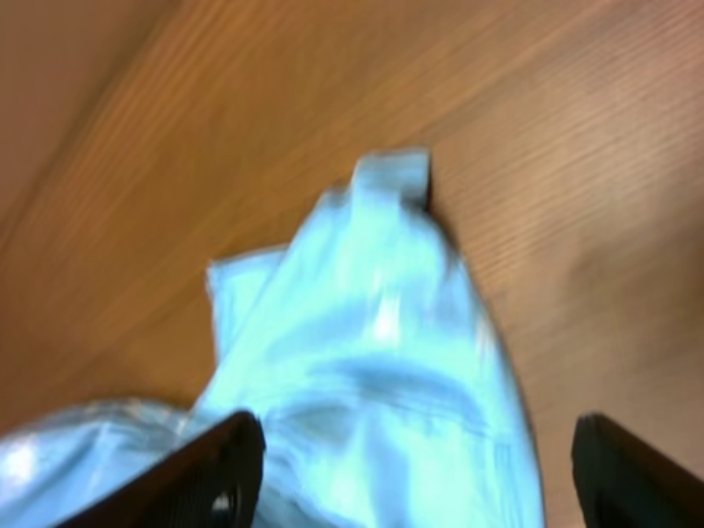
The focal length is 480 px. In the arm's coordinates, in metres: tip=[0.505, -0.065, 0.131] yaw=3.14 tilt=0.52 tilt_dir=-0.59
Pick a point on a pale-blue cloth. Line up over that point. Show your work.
Pale-blue cloth: at (364, 364)
Where the gripper would land: (547, 299)
Error right in the image ≈ -0.098 m
Error up in the image ≈ -0.047 m
Image right, in the arm's axes = (cos(yaw), sin(yaw)) = (cos(3.14), sin(3.14)) = (-1.000, 0.002)
Image up, in the arm's axes = (-sin(yaw), cos(yaw)) = (-0.002, -1.000)
Move = error right × image right + error up × image up = -0.098 × (-1.000, 0.002) + (-0.047) × (-0.002, -1.000) = (0.098, 0.047) m
New position = tip + move = (0.505, -0.065) + (0.098, 0.047) = (0.603, -0.018) m
Distance to move = √(0.098² + 0.047²) = 0.109 m
Already lined up (within 0.02 m)? 0.109 ≥ 0.02, so no
